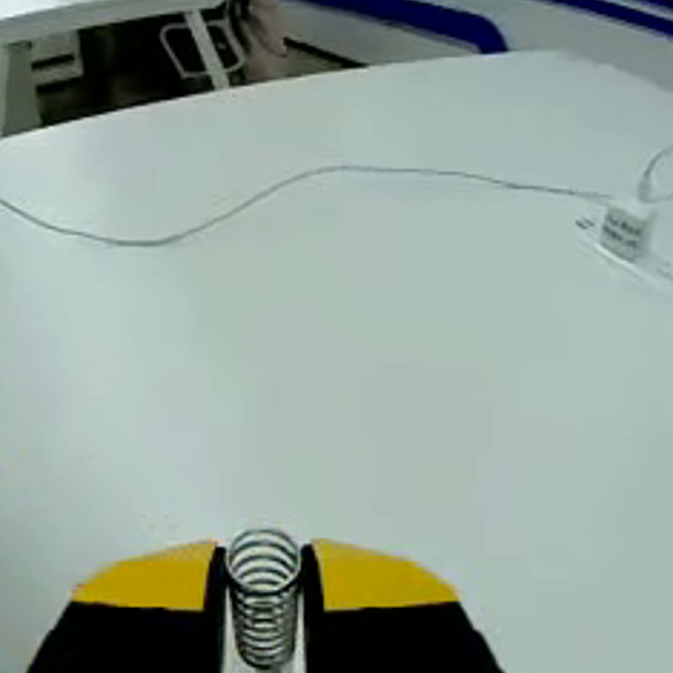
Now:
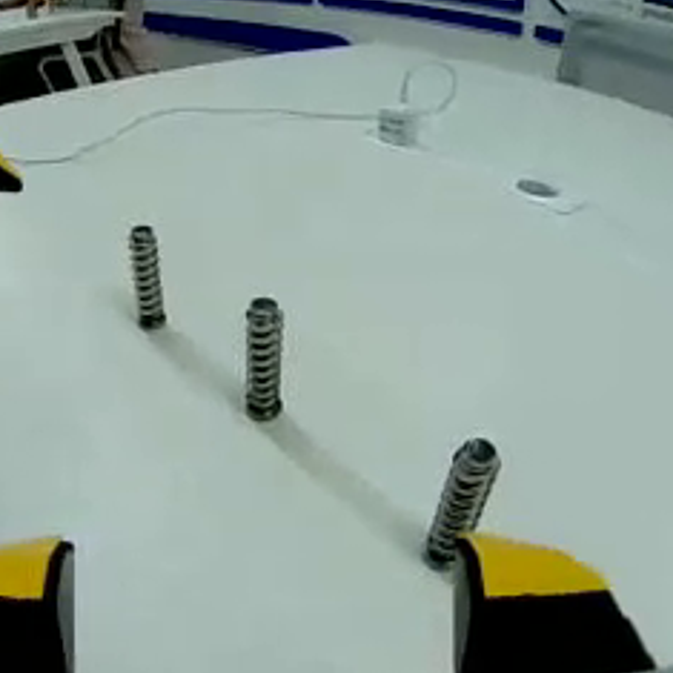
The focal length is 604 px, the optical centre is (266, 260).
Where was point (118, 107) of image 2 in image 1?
[248, 145]
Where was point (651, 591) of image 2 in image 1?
out of view
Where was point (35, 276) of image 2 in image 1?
[88, 538]
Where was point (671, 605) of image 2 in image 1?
out of view
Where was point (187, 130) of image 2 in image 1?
[336, 198]
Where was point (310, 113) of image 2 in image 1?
[500, 175]
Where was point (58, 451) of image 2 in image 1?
out of view
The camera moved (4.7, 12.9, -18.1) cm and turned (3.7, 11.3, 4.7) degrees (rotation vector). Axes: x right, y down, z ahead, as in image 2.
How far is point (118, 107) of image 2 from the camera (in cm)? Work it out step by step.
In image 1: (248, 145)
Lens distortion: too large to triangulate
Estimated depth ≈ 78.9 cm
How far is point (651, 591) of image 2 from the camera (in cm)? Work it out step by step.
In image 1: out of view, so can't triangulate
Estimated depth ≈ 17.1 cm
